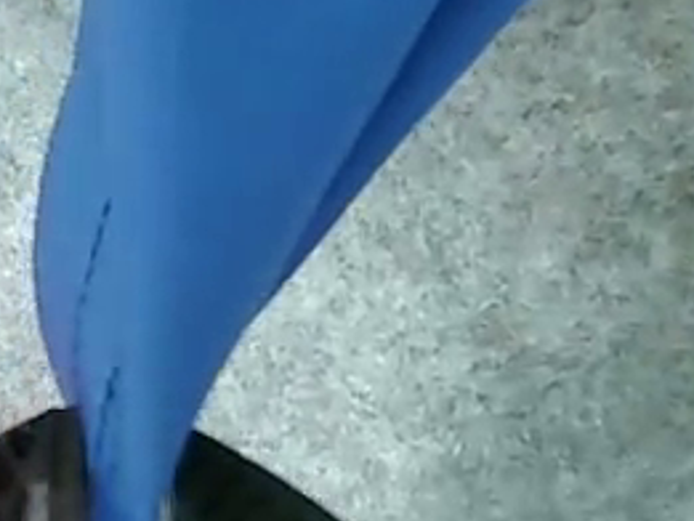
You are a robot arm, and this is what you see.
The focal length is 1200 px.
Operator: Now find how far the surface at (256,429) is from the surface at (530,482).
Robot: 5.3 centimeters.
Operator: Now find how far the surface at (594,131) is from the surface at (594,317).
Robot: 3.5 centimeters.
Operator: Now find how far the surface at (214,418) is from the surface at (259,506).
Robot: 10.1 centimeters.
Operator: Of the surface at (259,506) and the surface at (214,418), which one is farther from the camera?
Robot: The surface at (214,418).
Operator: distance camera the surface at (602,240)
Robot: 21.4 centimeters.
Operator: What's the camera depth reading for the surface at (594,131)?
Robot: 20.6 centimeters.
Operator: How far does the camera sit from the surface at (256,429)?
Robot: 21.9 centimeters.
Operator: How far does the camera sit from the surface at (530,482)?
Robot: 23.2 centimeters.
